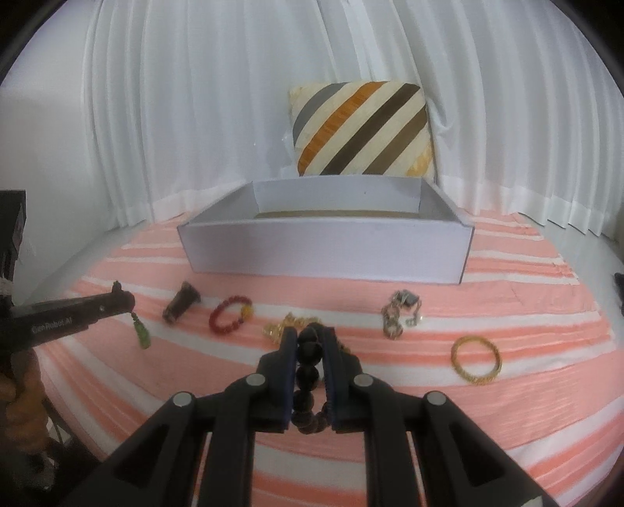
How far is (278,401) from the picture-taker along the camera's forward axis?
0.068m

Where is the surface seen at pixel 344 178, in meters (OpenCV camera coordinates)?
(0.092, -0.227, 0.568)

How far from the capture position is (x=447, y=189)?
559mm

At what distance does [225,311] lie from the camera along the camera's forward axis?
0.331 meters

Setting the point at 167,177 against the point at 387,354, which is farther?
the point at 167,177

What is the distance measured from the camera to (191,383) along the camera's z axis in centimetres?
22.7

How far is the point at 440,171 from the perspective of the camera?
543 millimetres

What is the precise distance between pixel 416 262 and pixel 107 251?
0.934 m

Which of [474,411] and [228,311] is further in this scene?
[228,311]

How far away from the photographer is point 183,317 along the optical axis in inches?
12.85

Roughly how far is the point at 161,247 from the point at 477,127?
90.7cm

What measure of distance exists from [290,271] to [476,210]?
53.9cm

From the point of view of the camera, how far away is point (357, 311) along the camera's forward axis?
305 mm

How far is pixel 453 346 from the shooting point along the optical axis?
0.760ft

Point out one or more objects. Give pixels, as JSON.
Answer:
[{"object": "gold bangle", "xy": [476, 359]}, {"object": "silver chain", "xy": [402, 312]}, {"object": "black bead bracelet", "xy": [308, 374]}]

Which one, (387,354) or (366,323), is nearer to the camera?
(387,354)

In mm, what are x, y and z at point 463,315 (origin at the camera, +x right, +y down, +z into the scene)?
(206, 62, 267)

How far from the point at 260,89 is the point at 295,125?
0.529 ft
